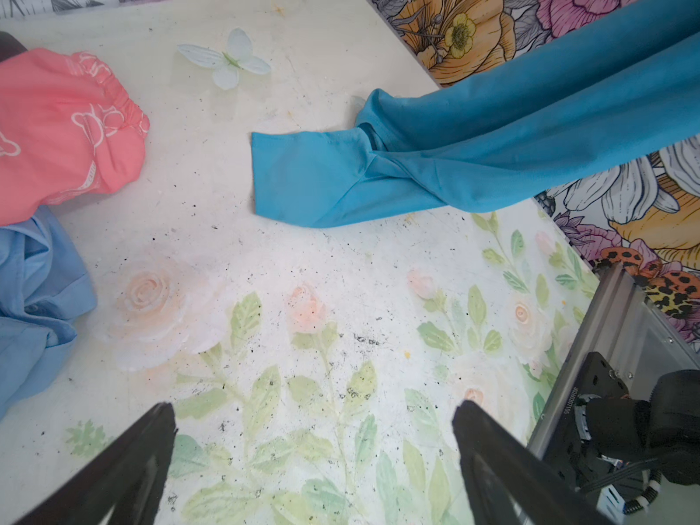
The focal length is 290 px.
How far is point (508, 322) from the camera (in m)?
0.401
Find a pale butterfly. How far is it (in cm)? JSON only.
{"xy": [237, 59], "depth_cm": 40.7}
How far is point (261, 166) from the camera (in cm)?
35.8
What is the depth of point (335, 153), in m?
0.395
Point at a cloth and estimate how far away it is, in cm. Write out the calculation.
Position in the image: (485, 161)
Edge pixels: (488, 71), (531, 196)
Size in the image = sqrt((531 - 488)^2 + (196 - 71)^2) = 132 px
True size ≈ 13.0 cm
Depth = focal length * true size / size in the image = 290 * 13.0 / 132 = 28.6 cm
